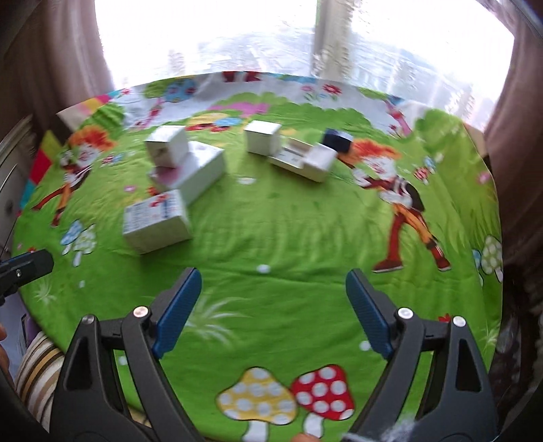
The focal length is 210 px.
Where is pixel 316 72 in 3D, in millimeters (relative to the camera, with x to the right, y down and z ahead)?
(122, -399, 452)

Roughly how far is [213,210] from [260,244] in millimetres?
73

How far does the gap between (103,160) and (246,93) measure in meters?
0.361

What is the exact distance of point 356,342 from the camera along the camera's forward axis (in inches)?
6.00

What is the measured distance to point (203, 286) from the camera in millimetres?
185

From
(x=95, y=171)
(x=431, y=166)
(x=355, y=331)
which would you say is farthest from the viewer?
(x=95, y=171)

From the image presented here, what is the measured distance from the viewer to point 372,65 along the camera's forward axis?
1.250 ft

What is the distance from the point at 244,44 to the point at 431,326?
24.57 inches

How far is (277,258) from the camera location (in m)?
0.204

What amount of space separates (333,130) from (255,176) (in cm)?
15.7

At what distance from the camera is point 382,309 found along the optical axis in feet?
0.241

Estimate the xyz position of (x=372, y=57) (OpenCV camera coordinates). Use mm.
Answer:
(258, -413, 367)

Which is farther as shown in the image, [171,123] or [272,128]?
[171,123]

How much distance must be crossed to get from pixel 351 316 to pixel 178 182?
0.227m

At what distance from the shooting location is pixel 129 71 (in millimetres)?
420

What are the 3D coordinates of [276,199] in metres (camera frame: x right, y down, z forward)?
(0.006, -0.025, 0.249)

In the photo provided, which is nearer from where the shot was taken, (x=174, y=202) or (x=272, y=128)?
(x=174, y=202)

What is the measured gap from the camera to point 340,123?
1.216ft

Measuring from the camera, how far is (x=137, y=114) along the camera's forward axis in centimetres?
41.5

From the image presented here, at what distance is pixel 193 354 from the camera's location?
0.147 metres

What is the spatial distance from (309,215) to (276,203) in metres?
0.041

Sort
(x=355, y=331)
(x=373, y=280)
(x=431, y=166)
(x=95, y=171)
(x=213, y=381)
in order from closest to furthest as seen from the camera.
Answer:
(x=213, y=381)
(x=355, y=331)
(x=373, y=280)
(x=431, y=166)
(x=95, y=171)

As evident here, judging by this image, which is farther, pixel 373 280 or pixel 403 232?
pixel 403 232
